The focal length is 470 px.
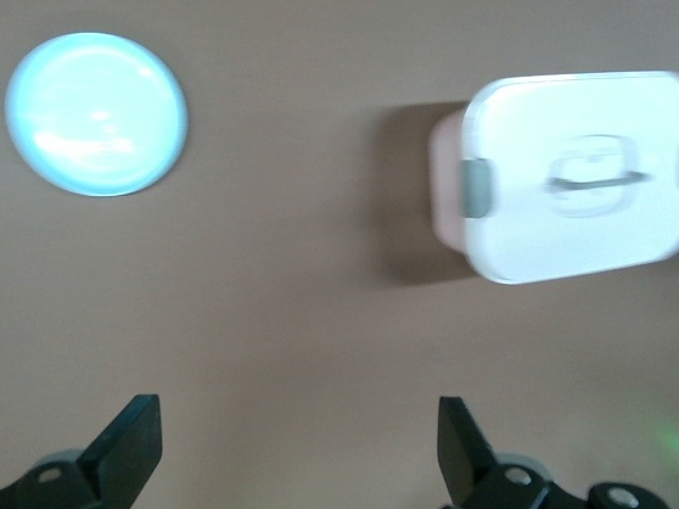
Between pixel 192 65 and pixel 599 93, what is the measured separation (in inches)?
19.31

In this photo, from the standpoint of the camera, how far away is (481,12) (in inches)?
25.98

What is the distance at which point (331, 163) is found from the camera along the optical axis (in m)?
0.636

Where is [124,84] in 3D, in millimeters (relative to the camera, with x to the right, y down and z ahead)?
(-256, -202, 549)

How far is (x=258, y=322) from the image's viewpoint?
0.643 m

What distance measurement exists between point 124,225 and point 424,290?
0.421 metres

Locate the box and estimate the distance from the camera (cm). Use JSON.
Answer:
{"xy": [581, 179], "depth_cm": 57.0}

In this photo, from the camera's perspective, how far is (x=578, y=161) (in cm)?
56.5

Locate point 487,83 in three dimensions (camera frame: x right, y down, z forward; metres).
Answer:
(0.213, -0.247, 0.679)

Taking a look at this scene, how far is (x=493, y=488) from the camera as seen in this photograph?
0.103 meters

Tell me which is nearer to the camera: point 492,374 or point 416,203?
point 416,203

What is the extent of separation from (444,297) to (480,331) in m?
0.087

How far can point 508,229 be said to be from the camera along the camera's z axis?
1.811 ft

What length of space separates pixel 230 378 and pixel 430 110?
18.26 inches

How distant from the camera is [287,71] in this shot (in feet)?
1.973

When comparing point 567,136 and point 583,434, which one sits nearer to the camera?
point 567,136

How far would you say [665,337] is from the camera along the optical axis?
2.798ft

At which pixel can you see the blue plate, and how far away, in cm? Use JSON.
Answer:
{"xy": [96, 112], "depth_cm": 54.6}

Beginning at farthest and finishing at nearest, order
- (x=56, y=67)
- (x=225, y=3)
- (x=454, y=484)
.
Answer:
(x=225, y=3)
(x=56, y=67)
(x=454, y=484)
